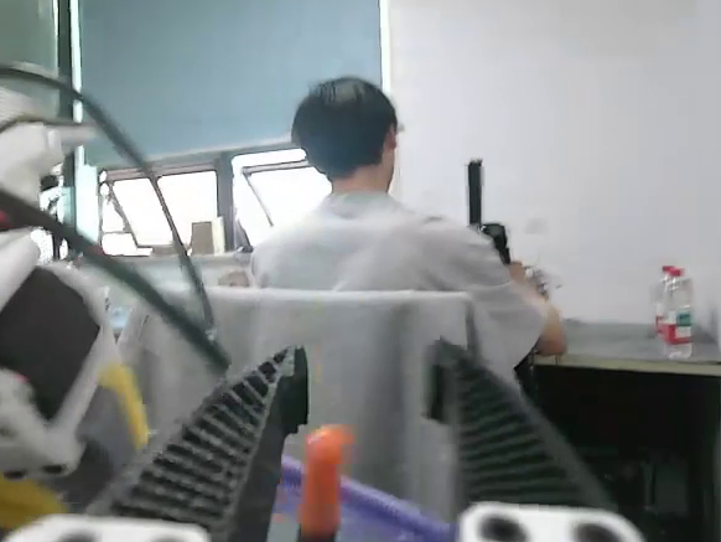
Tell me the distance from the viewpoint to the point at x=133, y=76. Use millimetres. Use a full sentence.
The estimated depth of the point at x=133, y=76 from the camera is 2592 millimetres.
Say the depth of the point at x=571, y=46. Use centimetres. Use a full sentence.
The point at x=571, y=46 sits 179.6 centimetres from the camera.
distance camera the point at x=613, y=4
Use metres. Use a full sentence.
Seen from the camera, the point at x=613, y=4 lies at a depth of 1.743 metres.
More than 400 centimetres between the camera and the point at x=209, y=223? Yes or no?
no
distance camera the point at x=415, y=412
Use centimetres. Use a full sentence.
The range from the camera to the point at x=415, y=412 is 57.8 centimetres.
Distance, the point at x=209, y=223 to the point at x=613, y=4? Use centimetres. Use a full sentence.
The point at x=209, y=223 and the point at x=613, y=4 are 165.4 centimetres apart.
